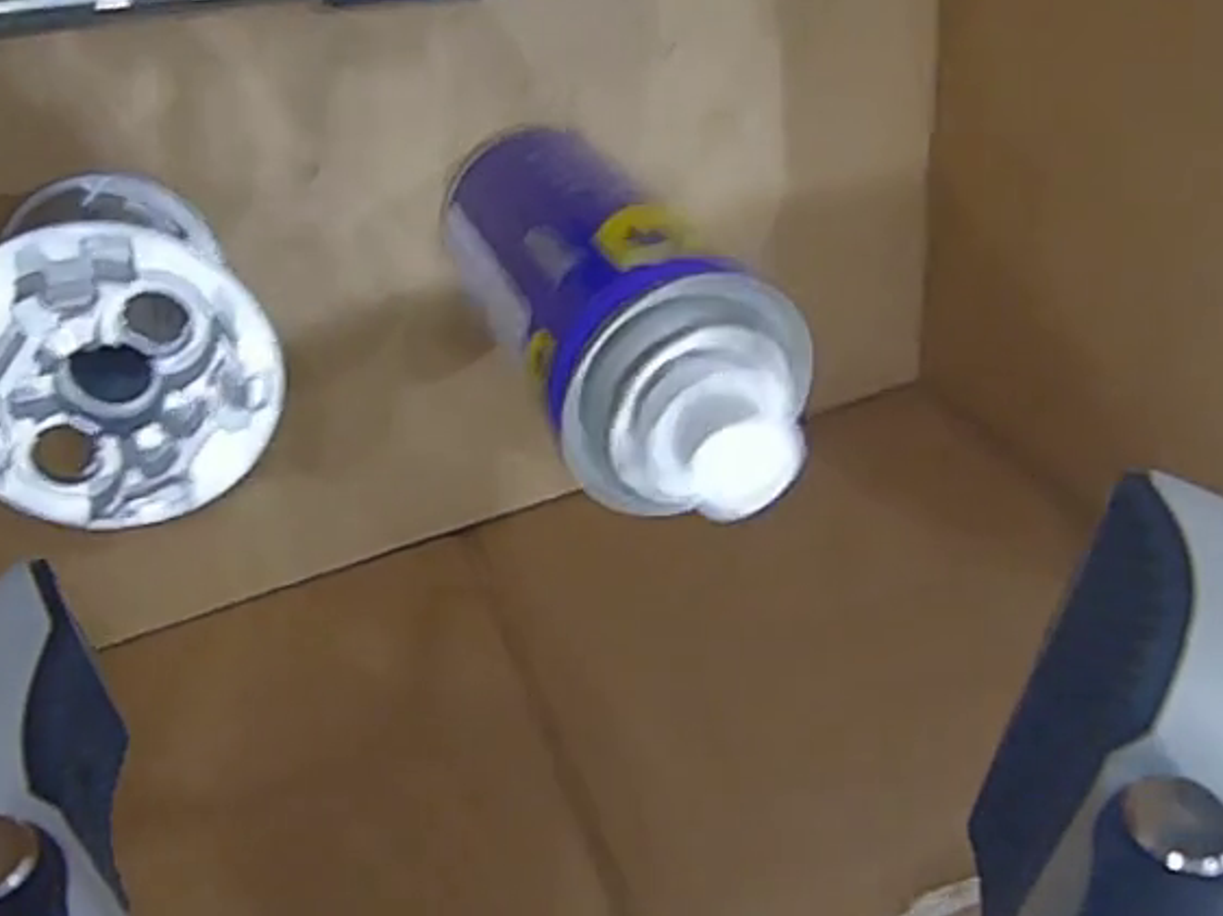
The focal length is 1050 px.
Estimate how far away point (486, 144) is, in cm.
23.9
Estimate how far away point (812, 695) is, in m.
0.236
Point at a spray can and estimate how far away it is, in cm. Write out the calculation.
Location: (669, 362)
Edge pixels: (532, 379), (732, 264)
Size in pixels = sqrt((732 - 532)^2 + (379 - 264)^2) = 231 px
Actual size ≈ 3.9 cm
Depth = focal length * actual size / size in pixels = 1050 * 3.9 / 231 = 17.7 cm
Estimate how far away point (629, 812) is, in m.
0.220
